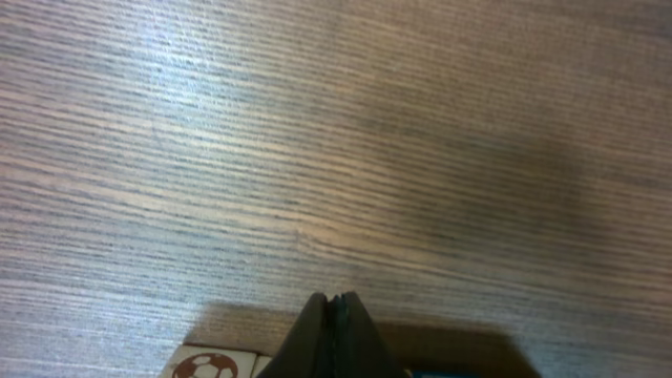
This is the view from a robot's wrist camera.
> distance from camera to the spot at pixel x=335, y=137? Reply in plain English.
Somewhere near 121 millimeters.
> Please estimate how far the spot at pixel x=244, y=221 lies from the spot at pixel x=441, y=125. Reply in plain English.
Best guess: 79 millimeters.
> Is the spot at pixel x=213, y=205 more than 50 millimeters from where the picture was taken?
yes
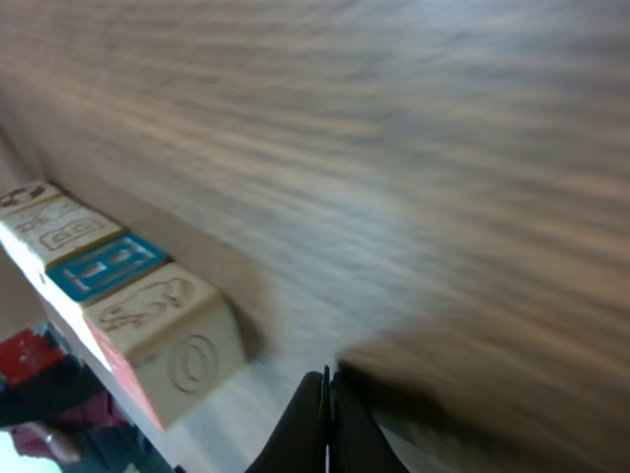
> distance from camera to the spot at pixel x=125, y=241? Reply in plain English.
Somewhere near 146 millimeters.
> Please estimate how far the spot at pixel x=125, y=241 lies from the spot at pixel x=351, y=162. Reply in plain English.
Best guess: 110 millimeters.
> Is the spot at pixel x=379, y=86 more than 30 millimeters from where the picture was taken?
yes
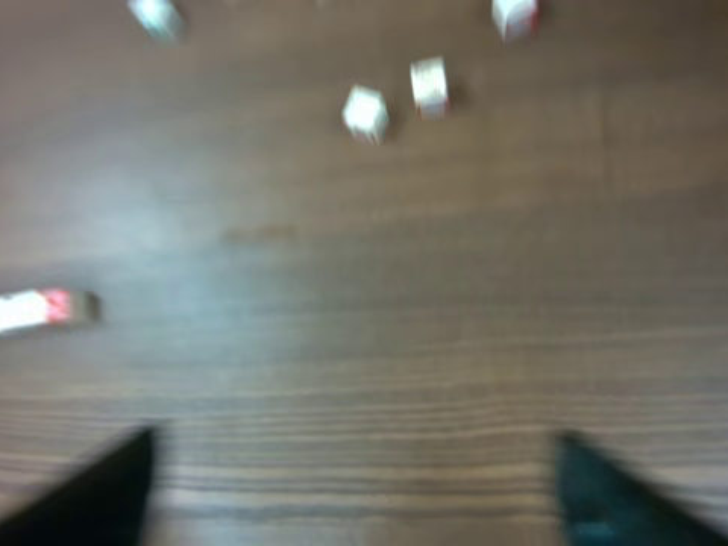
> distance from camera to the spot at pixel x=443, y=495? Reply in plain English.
Somewhere near 424 millimeters.
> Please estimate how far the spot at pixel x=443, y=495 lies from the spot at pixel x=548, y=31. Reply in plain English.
Best guess: 431 millimeters.
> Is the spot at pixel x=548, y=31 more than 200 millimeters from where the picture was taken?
yes
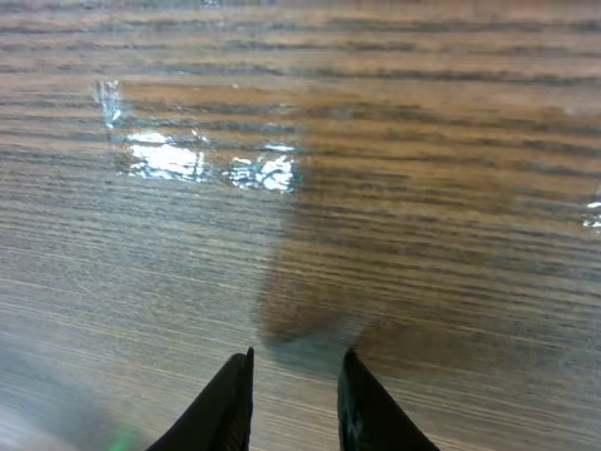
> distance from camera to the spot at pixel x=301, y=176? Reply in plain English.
Somewhere near 64 millimeters.
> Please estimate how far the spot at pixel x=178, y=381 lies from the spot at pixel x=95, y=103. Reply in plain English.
Best guess: 96 millimeters.
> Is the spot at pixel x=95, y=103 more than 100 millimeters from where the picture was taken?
no
